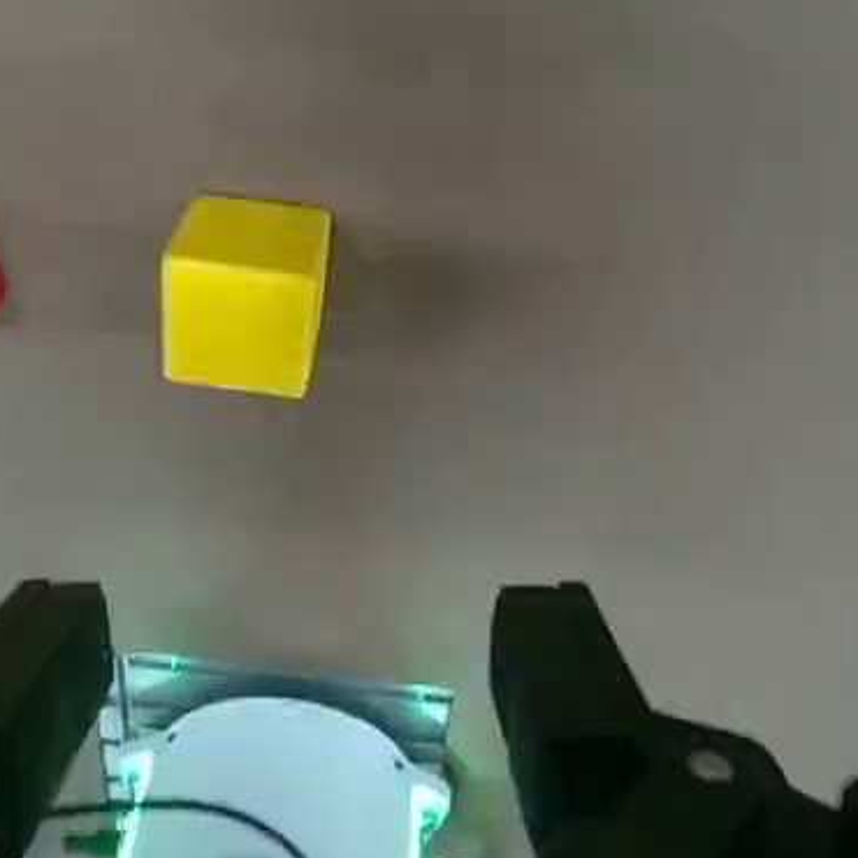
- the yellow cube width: 5 cm
